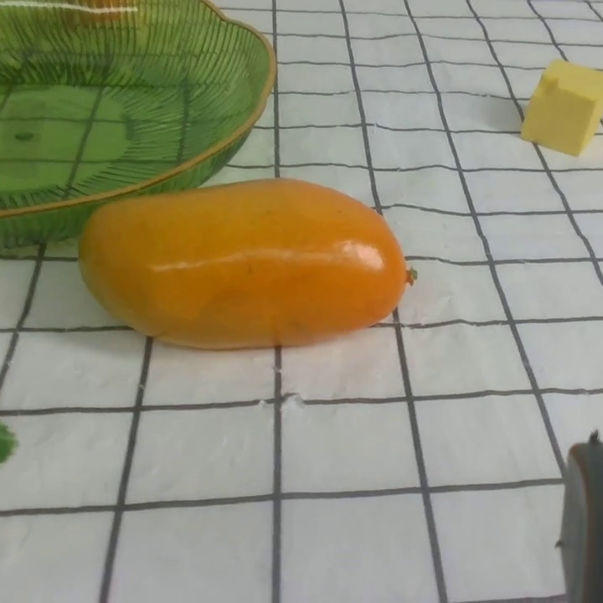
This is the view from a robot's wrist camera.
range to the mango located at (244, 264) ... 0.258 m
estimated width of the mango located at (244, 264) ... 0.061 m
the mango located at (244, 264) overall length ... 0.114 m
